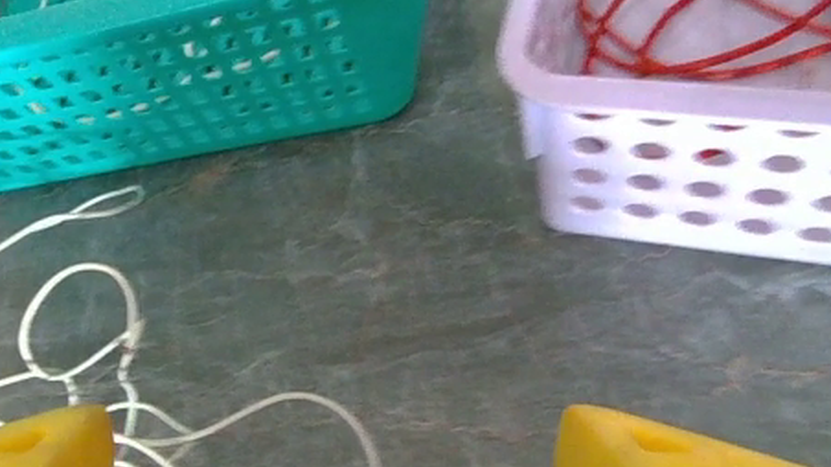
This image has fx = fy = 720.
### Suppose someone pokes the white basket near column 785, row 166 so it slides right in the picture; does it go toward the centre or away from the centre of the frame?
away from the centre

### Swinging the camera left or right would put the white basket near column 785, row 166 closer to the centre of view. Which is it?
right

